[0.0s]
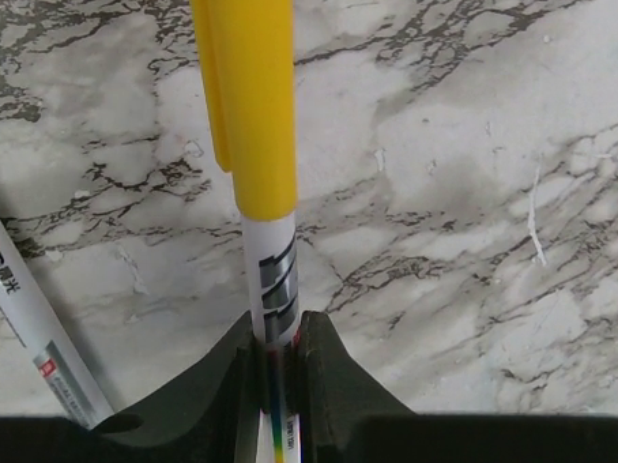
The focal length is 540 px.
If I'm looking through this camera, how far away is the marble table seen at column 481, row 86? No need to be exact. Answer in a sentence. The picture puts the marble table seen at column 481, row 86 at a depth of 153 mm.
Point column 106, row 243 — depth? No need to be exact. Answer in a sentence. Measured from the camera, point column 106, row 243 is 136 mm away.
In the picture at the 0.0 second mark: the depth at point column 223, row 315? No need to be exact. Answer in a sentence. The picture puts point column 223, row 315 at a depth of 155 mm.
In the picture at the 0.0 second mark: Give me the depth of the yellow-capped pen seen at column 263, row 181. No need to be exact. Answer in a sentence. The yellow-capped pen seen at column 263, row 181 appears at a camera distance of 90 mm.
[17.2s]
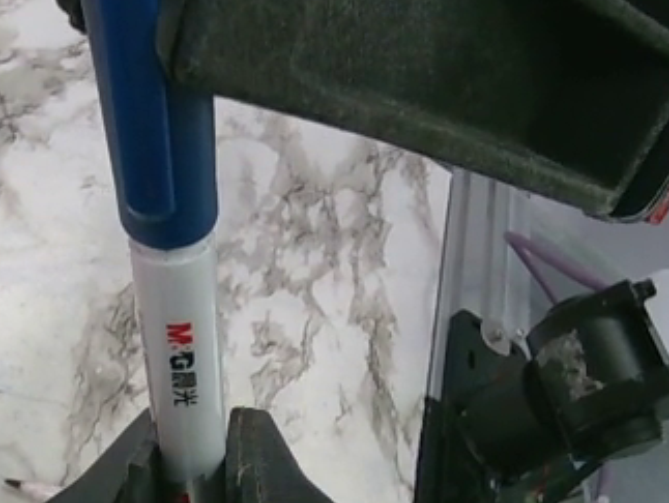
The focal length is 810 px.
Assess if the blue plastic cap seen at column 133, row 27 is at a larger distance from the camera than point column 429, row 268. no
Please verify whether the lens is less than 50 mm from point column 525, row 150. no
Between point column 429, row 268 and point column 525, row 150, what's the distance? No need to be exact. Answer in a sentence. Measured point to point, point column 429, row 268 and point column 525, row 150 are 514 mm apart.
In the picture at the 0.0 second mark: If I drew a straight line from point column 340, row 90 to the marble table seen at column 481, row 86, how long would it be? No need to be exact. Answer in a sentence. The estimated distance from the marble table seen at column 481, row 86 to point column 340, row 90 is 43 mm.
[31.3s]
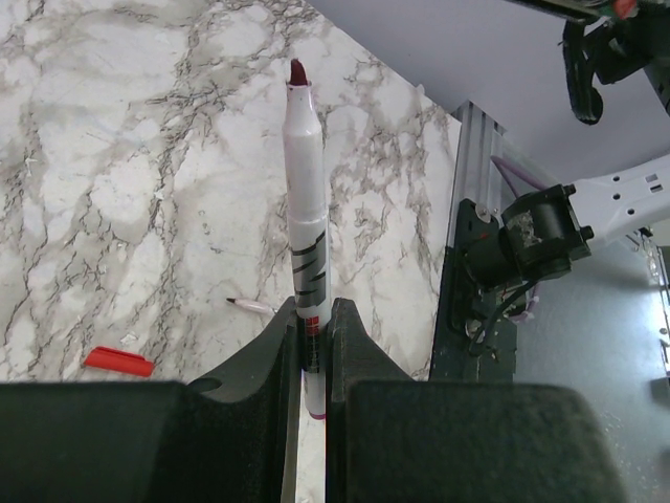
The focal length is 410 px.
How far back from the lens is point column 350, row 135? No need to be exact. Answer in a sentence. The picture puts point column 350, row 135 at a depth of 499 mm.
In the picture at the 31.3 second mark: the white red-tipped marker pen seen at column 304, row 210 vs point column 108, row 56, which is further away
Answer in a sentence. Checking the white red-tipped marker pen seen at column 304, row 210 against point column 108, row 56, the farther from the camera turns out to be point column 108, row 56.
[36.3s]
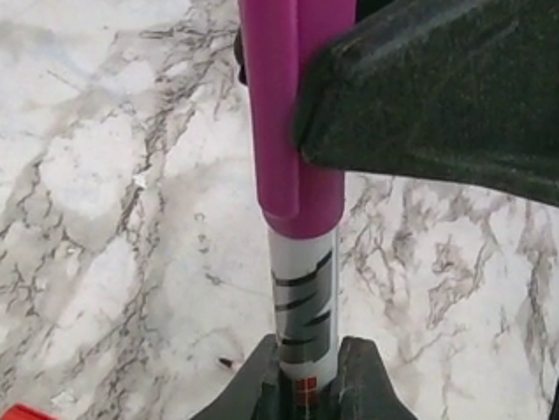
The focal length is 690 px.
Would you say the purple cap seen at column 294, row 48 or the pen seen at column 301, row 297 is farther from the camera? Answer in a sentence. Comparing how far the purple cap seen at column 294, row 48 and the pen seen at column 301, row 297 are from the camera, the farther is the pen.
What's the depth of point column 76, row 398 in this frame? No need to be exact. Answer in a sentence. The depth of point column 76, row 398 is 320 mm.
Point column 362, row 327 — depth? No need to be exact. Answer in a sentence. Seen from the camera, point column 362, row 327 lies at a depth of 410 mm.
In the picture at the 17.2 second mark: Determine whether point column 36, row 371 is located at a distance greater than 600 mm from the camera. no
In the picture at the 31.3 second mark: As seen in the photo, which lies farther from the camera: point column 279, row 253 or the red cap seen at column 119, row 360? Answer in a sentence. Measured from the camera, the farther of point column 279, row 253 and the red cap seen at column 119, row 360 is point column 279, row 253.
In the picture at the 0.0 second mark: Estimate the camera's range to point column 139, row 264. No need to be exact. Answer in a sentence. Point column 139, row 264 has a depth from the camera of 141 mm.
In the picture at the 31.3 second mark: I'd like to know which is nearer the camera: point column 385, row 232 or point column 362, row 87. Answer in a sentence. Between point column 362, row 87 and point column 385, row 232, the nearer to the camera turns out to be point column 385, row 232.
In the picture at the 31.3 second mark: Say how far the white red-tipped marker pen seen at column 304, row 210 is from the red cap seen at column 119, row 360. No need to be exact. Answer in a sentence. The actual distance between the white red-tipped marker pen seen at column 304, row 210 and the red cap seen at column 119, row 360 is close to 246 mm.
